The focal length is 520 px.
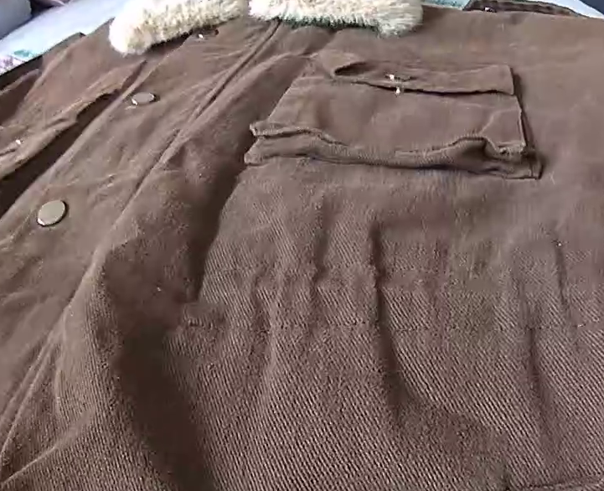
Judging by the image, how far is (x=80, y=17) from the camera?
85.6cm

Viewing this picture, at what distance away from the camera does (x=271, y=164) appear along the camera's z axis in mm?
209

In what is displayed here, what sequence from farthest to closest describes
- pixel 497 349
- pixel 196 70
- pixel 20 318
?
1. pixel 196 70
2. pixel 20 318
3. pixel 497 349

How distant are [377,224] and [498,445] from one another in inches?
3.29

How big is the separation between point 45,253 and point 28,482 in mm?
111

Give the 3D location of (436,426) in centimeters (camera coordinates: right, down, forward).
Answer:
(3.0, 4.1, 11.0)

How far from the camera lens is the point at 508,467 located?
3.87 inches

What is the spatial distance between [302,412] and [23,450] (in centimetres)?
8.5

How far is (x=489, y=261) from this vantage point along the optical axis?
144 millimetres

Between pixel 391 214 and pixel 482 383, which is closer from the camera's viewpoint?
pixel 482 383

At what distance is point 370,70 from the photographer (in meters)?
0.29

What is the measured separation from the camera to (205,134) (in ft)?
0.79

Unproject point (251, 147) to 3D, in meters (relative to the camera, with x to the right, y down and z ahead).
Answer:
(-0.023, -0.044, 0.227)

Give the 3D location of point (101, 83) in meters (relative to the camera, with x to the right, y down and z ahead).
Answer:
(-0.162, -0.136, 0.378)

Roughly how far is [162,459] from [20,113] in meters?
0.39

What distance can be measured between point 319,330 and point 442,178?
0.264 ft

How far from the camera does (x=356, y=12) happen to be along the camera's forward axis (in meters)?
0.35

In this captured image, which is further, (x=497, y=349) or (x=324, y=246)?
(x=324, y=246)

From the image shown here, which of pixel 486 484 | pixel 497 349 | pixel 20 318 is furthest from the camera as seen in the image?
pixel 20 318

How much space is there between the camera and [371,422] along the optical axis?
114 millimetres

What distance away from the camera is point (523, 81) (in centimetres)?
25.8

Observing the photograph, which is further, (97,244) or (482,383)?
(97,244)

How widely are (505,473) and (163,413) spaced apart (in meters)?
0.09
